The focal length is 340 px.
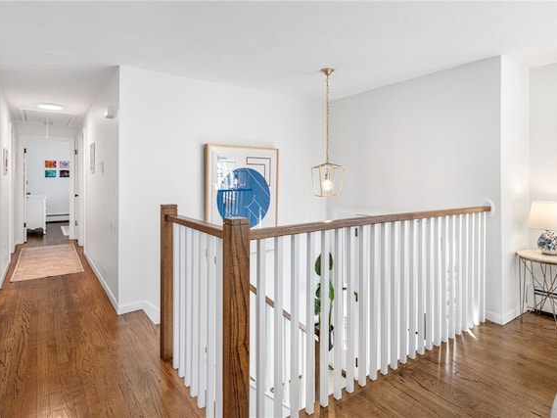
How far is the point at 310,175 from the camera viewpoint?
474 centimetres

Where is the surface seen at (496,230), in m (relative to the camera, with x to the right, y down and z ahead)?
(1.93, 0.19, 3.09)

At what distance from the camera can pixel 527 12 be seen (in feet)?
7.39

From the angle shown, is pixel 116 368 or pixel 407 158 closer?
pixel 116 368

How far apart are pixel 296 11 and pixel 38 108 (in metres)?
4.54

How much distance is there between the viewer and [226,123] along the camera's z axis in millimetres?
3898

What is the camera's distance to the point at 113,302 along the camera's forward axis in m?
3.41

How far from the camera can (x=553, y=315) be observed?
3270 mm

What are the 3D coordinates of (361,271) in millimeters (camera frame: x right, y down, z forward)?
(494, 373, 2060)

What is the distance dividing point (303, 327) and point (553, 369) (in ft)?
6.08

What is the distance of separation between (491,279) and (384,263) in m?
1.61

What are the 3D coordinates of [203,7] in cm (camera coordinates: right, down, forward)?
(-47, -125, 213)

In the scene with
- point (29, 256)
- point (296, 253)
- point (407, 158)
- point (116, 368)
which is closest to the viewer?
point (296, 253)

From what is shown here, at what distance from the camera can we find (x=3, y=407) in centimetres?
186

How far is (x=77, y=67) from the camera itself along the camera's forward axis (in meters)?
3.19

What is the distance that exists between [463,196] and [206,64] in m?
2.70

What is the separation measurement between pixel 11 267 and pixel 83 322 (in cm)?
265

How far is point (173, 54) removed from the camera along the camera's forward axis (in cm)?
290

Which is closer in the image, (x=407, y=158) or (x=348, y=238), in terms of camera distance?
(x=348, y=238)

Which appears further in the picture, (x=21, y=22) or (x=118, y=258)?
(x=118, y=258)

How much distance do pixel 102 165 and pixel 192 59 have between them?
5.89 feet

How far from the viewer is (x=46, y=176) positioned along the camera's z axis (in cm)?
965

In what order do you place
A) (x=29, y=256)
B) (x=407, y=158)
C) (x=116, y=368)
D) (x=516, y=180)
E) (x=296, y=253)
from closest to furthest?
(x=296, y=253) → (x=116, y=368) → (x=516, y=180) → (x=407, y=158) → (x=29, y=256)
